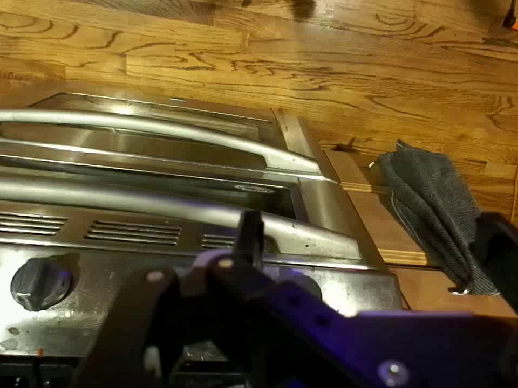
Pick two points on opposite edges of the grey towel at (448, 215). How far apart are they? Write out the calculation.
True span ≈ 13.1 cm
Opposite edges: (414, 238), (474, 200)
Span in pixels = sqrt((474 - 414)^2 + (238 - 200)^2) = 71 px
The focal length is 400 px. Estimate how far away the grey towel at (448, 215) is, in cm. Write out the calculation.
Distance = focal length * true span / span in pixels = 400 * 13.1 / 71 = 73.8 cm
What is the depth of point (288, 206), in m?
0.615
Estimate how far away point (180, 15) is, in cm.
111.2
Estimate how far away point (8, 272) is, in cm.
38.5
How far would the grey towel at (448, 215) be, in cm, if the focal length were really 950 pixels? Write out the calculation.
Distance = focal length * true span / span in pixels = 950 * 13.1 / 71 = 175.3 cm
